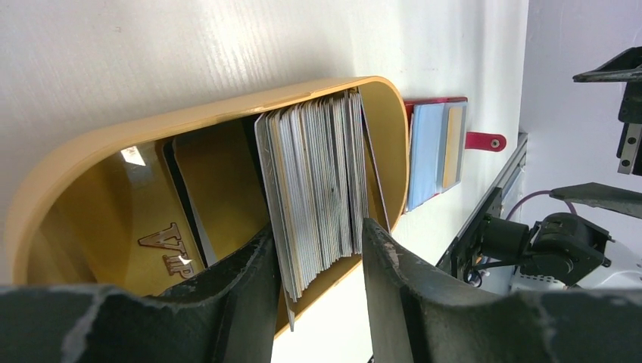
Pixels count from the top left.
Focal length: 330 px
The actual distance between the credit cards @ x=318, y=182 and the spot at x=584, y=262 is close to 42 cm.
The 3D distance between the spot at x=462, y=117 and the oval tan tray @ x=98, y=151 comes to 35 cm.
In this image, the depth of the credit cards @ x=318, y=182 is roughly 15 cm.
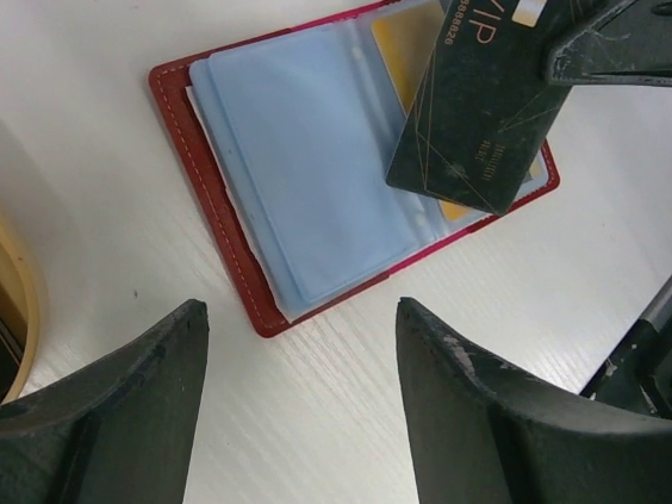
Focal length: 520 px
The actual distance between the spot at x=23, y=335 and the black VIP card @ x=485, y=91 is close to 17 cm.
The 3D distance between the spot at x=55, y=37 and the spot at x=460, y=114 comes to 14 cm.
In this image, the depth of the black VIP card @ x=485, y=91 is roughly 19 cm.
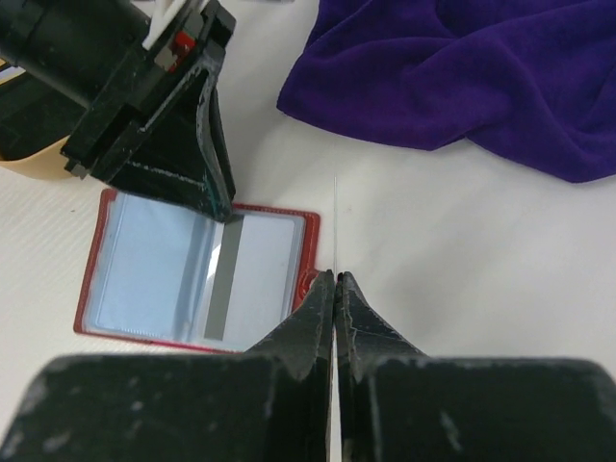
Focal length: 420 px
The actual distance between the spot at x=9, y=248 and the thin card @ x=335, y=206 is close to 24 cm.
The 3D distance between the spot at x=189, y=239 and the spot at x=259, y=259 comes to 5 cm.
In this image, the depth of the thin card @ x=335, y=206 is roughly 30 cm.
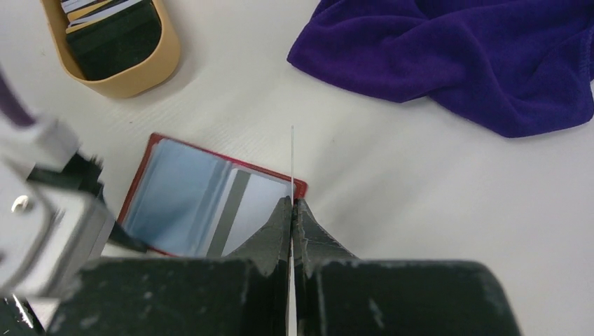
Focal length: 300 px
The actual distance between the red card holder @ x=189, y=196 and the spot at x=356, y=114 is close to 17 cm.
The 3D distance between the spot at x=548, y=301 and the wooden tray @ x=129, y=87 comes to 42 cm.
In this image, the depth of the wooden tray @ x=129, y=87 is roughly 29 cm.
